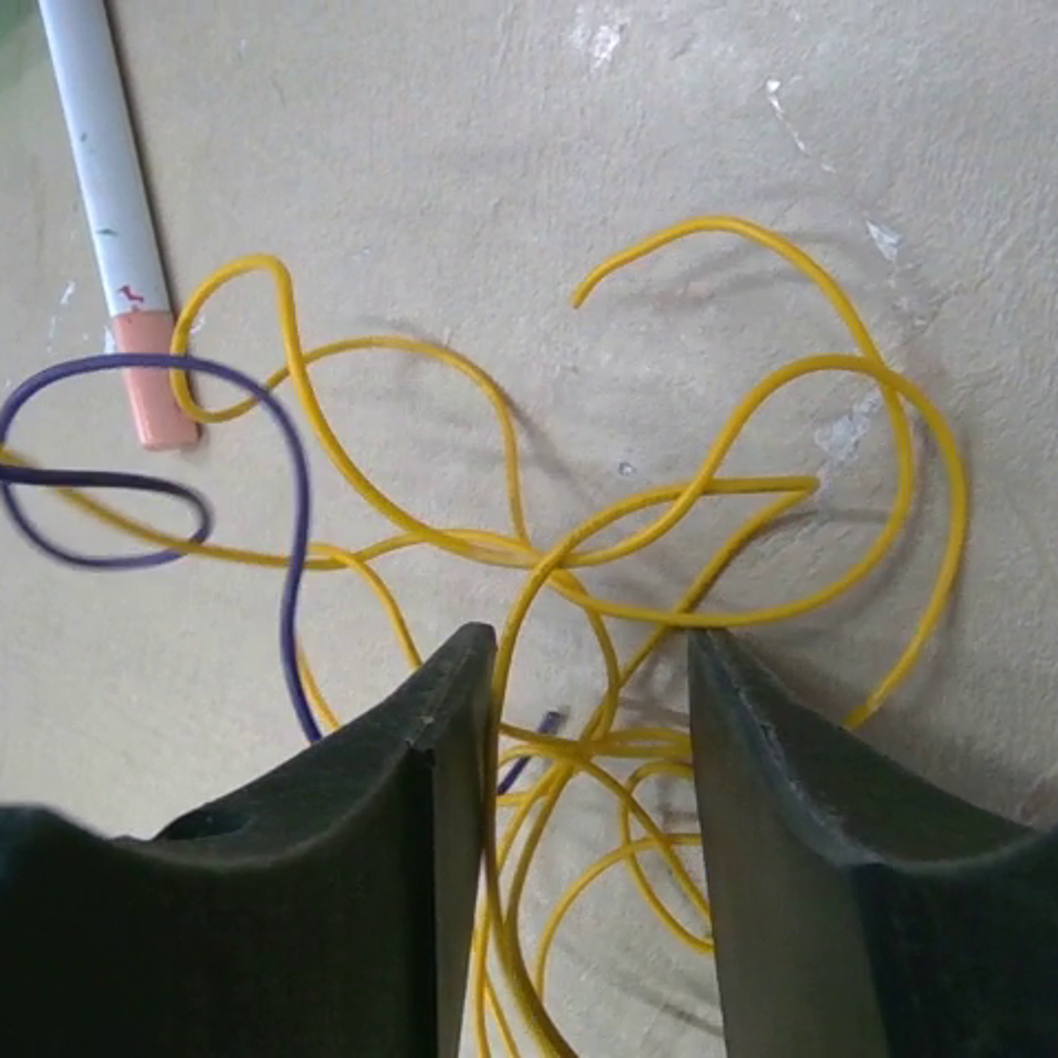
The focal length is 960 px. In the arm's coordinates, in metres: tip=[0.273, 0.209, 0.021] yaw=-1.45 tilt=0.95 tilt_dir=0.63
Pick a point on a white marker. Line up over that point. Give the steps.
White marker: pixel (80, 89)
Where the gripper would land: (634, 629)
Offset right in the image ≈ -0.139 m
Offset up in the image ≈ 0.112 m
Image right, in the arm's axes = (cos(yaw), sin(yaw)) = (cos(-1.45), sin(-1.45)) = (0.121, -0.993)
Image up, in the arm's axes = (-sin(yaw), cos(yaw)) = (0.993, 0.121)
Move = offset right × image right + offset up × image up = -0.139 × (0.121, -0.993) + 0.112 × (0.993, 0.121) = (0.094, 0.152) m
Goal = tip + move = (0.273, 0.209) + (0.094, 0.152) = (0.367, 0.361) m
Length of the move = √(0.094² + 0.152²) = 0.179 m
Lined up before moving (within 0.02 m)? 0.179 ≥ 0.02, so no
